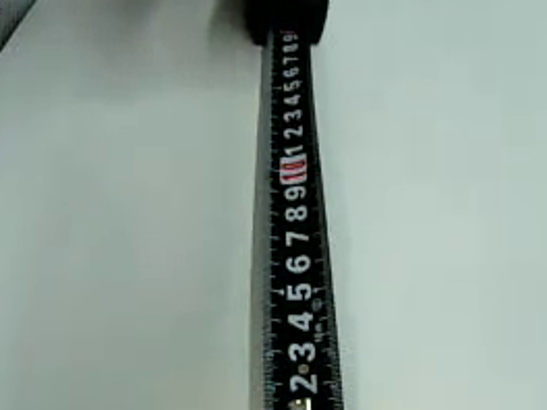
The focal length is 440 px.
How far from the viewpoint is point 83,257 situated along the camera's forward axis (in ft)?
0.56

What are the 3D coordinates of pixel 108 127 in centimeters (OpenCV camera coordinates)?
(-8.3, -3.9, 20.6)

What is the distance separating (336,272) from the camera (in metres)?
0.16

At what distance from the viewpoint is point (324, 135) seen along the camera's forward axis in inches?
7.71

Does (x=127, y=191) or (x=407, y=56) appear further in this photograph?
(x=407, y=56)

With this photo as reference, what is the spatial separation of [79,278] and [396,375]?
0.417ft

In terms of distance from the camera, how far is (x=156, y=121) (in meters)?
0.21

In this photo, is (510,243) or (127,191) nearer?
(510,243)

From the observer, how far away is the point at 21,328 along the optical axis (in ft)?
0.50

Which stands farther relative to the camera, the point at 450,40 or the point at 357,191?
the point at 450,40

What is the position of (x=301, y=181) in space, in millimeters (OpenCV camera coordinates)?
(11, -9, 166)

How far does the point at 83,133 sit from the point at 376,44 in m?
0.16

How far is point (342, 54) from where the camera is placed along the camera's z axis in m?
0.23

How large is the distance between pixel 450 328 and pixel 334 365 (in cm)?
5.5

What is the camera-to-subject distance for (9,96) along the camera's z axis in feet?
0.75

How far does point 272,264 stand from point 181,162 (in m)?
0.07

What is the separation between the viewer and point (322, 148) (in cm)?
19.2

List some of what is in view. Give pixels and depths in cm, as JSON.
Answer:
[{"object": "blade", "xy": [299, 203], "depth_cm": 16.1}]
